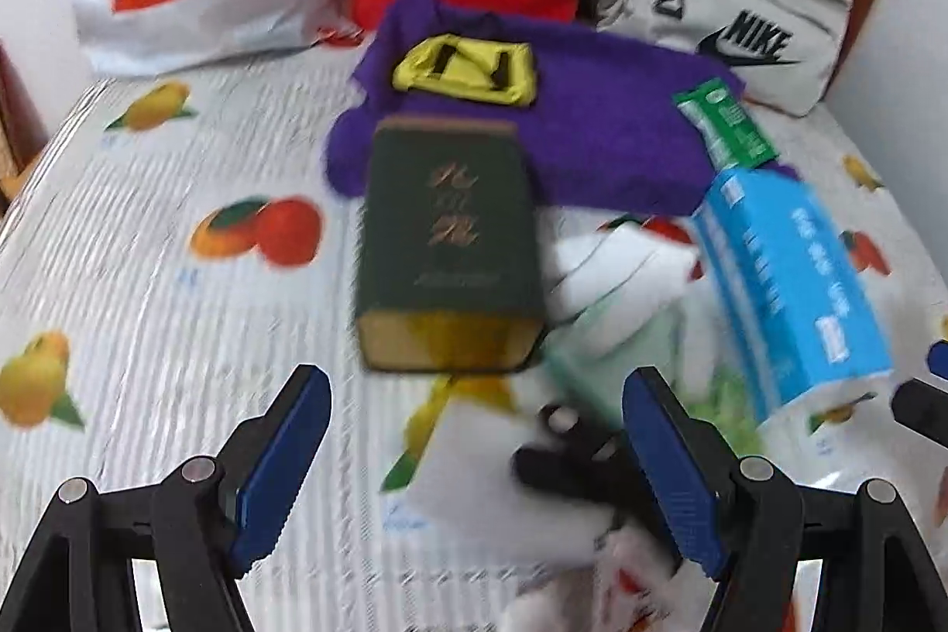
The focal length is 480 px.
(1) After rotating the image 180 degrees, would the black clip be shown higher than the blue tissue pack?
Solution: yes
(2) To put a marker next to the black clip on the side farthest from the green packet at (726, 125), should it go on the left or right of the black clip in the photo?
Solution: left
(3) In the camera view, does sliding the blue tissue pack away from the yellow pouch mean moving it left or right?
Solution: right
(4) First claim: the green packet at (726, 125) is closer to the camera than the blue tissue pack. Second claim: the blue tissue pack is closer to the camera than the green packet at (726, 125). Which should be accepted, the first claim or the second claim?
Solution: the second claim
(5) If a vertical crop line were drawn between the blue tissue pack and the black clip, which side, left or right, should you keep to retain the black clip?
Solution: left
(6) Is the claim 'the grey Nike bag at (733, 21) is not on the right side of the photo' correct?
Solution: no
